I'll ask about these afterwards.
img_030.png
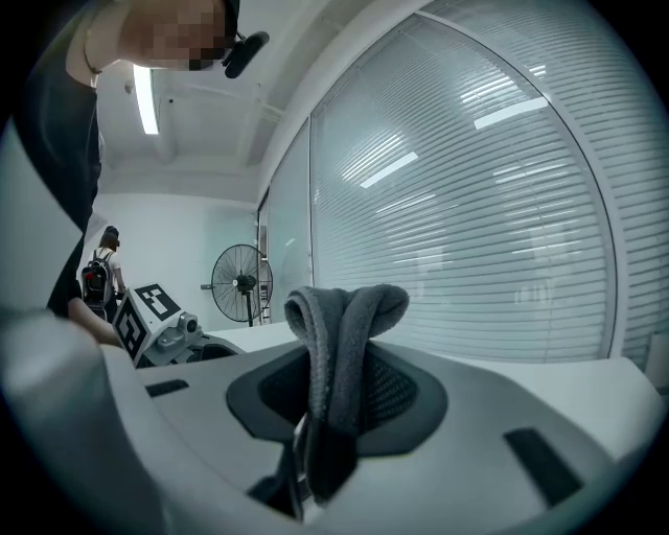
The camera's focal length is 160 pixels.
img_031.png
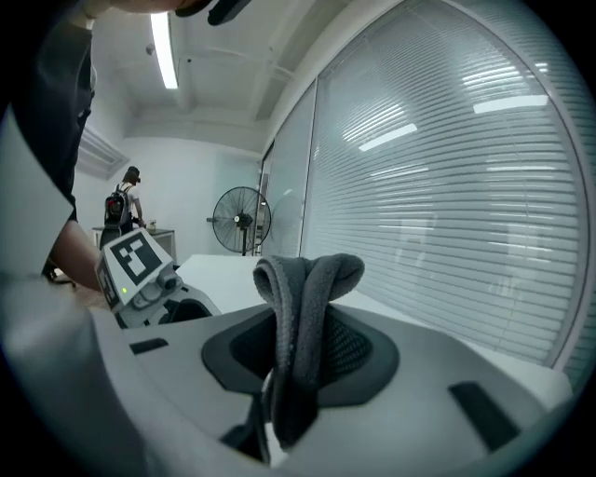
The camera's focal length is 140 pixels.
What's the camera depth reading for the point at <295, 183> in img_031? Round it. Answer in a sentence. The point at <295, 183> in img_031 sits about 99cm away.
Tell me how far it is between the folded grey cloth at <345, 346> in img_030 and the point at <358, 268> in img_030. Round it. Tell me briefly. Looks like 54cm.
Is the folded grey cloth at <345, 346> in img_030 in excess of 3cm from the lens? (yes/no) Yes
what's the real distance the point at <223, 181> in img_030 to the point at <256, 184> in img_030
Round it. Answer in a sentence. I'd say 58cm.
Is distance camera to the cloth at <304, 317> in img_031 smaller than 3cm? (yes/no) No
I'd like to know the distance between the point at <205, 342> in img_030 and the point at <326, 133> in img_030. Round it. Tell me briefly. About 110cm.
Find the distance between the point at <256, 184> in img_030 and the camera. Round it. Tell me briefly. 244cm from the camera.
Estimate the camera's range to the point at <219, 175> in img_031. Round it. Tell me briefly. Around 211cm.
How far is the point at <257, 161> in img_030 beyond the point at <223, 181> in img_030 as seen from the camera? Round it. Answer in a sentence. It's 32cm deeper.
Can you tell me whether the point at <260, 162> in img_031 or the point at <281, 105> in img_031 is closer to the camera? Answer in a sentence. The point at <281, 105> in img_031 is closest.
